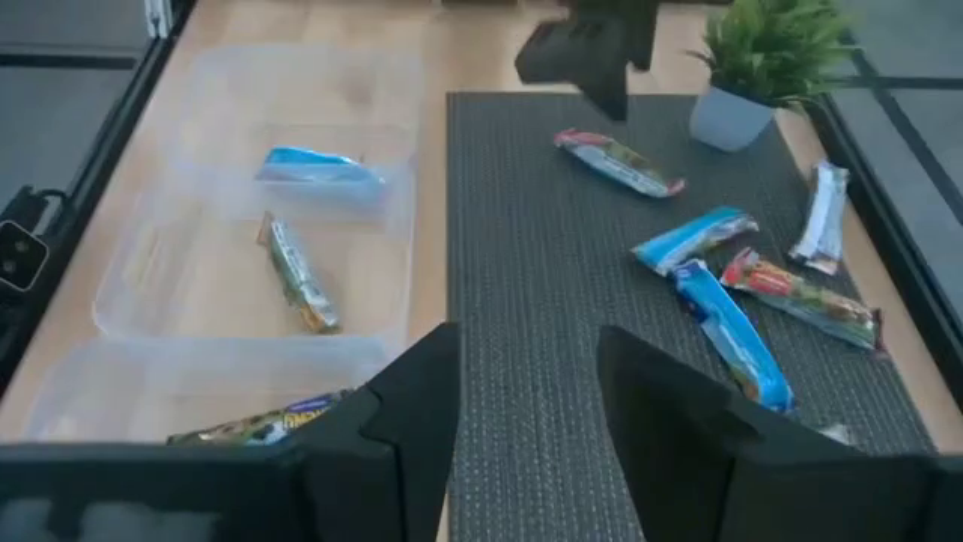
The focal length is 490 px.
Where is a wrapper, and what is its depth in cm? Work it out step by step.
Location: (820, 307)
Edge pixels: (799, 318), (815, 286)
Size in pixels = sqrt((815 - 799)^2 + (318 - 286)^2) = 36 px
True size: about 2.9 cm
Depth = focal length * true size / size in pixels = 490 * 2.9 / 36 = 39.5 cm
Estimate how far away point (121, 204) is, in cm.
42.3
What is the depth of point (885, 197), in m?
0.46
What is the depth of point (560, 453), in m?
0.34
